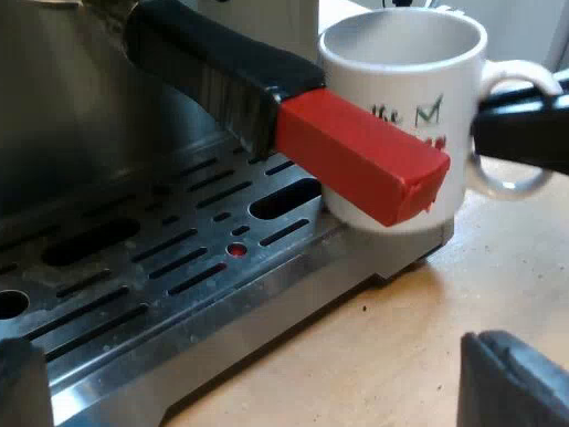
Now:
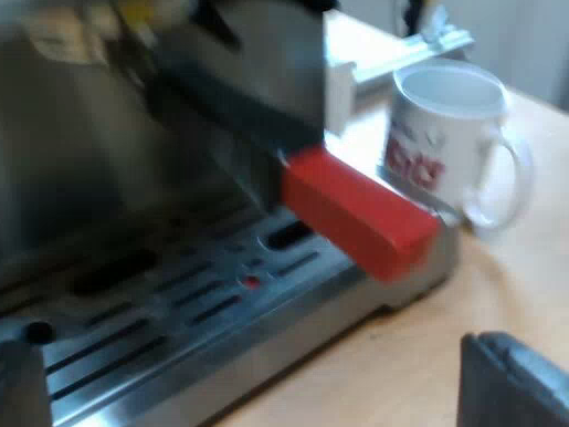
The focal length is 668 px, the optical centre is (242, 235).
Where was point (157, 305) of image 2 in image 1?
[138, 274]
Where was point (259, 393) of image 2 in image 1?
[244, 367]
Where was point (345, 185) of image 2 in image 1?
[346, 127]
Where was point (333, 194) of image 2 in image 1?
[333, 136]
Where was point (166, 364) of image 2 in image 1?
[147, 335]
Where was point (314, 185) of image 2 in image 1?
[312, 127]
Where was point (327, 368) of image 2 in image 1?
[315, 341]
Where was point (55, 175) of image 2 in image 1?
[27, 136]
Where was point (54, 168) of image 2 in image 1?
[25, 128]
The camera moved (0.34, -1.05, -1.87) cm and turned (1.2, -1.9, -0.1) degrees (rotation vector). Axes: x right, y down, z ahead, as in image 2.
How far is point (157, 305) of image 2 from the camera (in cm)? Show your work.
Match in image 1: (138, 274)
Lens distortion: small
With the camera's turn undone = (138, 274) rotated by (-1.2, 1.9, 0.1) degrees = (160, 288)
Shift in y = 288 - 305 = -17 px
Pixels from centre = 288 - 235 = 53 px
Depth = (focal length · move down - pixels from centre · move ahead) / shift = (668 · (-1.05) - 53 · (-1.87)) / (-17) = (-701.4 - (-99.11)) / (-17) = -602.29 / (-17) = 35.4 cm
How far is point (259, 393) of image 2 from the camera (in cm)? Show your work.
Match in image 1: (244, 367)
Lens distortion: small
With the camera's turn undone = (244, 367) rotated by (-1.2, 1.9, 0.1) degrees = (266, 382)
Shift in y = 382 - 393 = -11 px
Pixels from centre = 382 - 235 = 147 px
Depth = (focal length · move down - pixels from centre · move ahead) / shift = (668 · (-1.05) - 147 · (-1.87)) / (-11) = (-701.4 - (-274.89)) / (-11) = -426.51 / (-11) = 38.8 cm
